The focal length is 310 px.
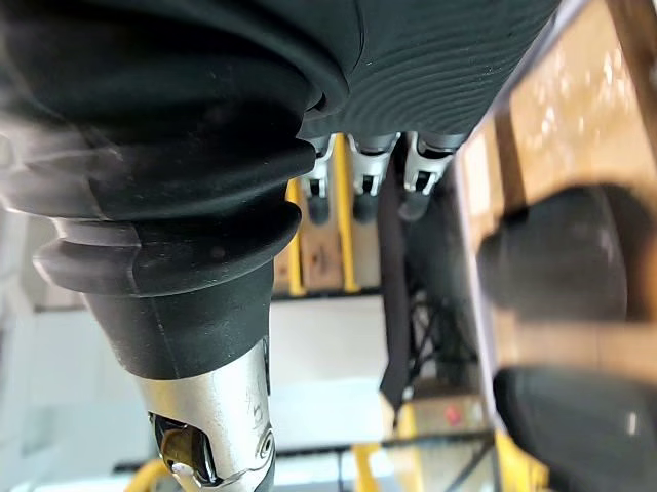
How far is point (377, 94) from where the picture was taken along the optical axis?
0.232ft

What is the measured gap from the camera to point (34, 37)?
3.7 cm

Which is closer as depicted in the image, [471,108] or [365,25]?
[365,25]

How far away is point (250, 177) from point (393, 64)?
0.04 meters

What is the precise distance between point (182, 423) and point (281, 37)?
0.09 meters

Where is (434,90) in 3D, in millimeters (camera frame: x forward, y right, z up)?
(71, 26, 38)

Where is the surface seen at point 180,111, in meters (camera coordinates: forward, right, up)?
(0.047, -0.021, 0.022)

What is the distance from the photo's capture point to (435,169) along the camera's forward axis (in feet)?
0.45

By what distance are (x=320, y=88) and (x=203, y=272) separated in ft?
0.14

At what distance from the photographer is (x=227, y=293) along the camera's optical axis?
6.6 centimetres

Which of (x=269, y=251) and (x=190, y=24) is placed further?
(x=269, y=251)

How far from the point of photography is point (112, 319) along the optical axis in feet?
0.21

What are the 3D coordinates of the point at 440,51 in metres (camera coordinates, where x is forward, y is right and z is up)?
(0.060, 0.023, 0.040)

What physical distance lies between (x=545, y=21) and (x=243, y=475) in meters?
0.14

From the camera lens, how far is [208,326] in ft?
0.23

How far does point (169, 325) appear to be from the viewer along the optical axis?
0.216ft

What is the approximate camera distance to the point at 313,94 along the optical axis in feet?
0.20

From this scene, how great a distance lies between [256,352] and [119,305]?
34 mm

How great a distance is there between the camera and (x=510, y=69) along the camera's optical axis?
70mm

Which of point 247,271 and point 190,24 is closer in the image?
point 190,24

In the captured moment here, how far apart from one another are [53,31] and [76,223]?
3.1 cm
